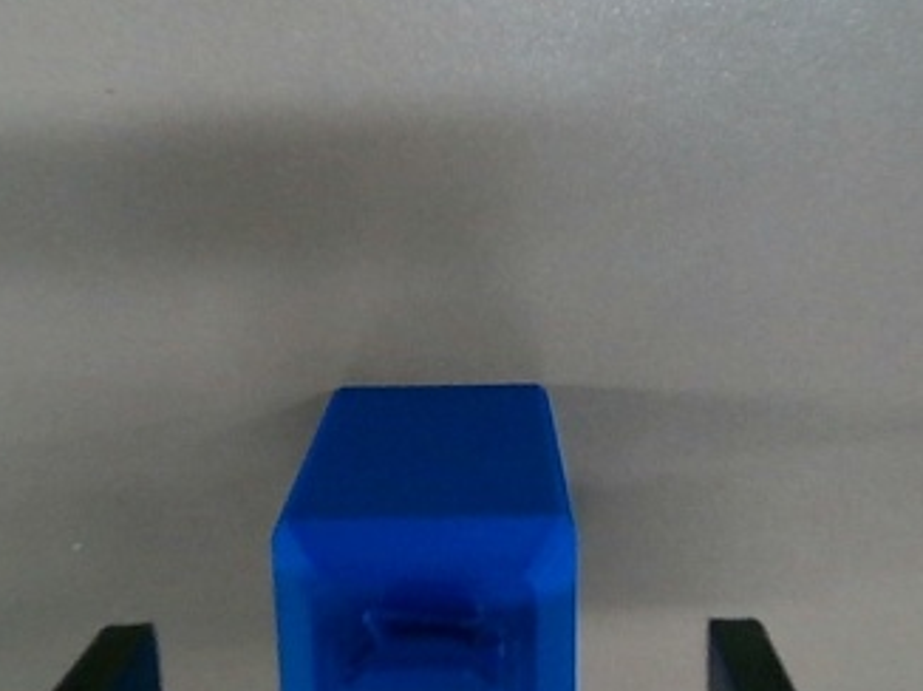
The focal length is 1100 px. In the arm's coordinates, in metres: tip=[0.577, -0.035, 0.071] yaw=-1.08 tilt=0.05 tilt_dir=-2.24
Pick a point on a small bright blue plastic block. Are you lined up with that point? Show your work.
Small bright blue plastic block: at (428, 593)
Going straight down, the gripper lands at: (442, 628)
Error right in the picture: about -0.003 m
Error up in the picture: about 0.001 m
Picture right, in the arm's axes = (cos(yaw), sin(yaw)) = (cos(-1.08), sin(-1.08)) = (0.471, -0.882)
Picture up, in the arm's axes = (-sin(yaw), cos(yaw)) = (0.882, 0.471)
Move = error right * picture right + error up * picture up = -0.003 * (0.471, -0.882) + 0.001 * (0.882, 0.471) = (-0.001, 0.003) m
Target = tip + move = (0.577, -0.035) + (-0.001, 0.003) = (0.576, -0.032) m
Length of the move = sqrt((-0.001)^2 + 0.003^2) = 0.003 m
Lined up (within 0.02 m)? 0.003 < 0.02, so yes
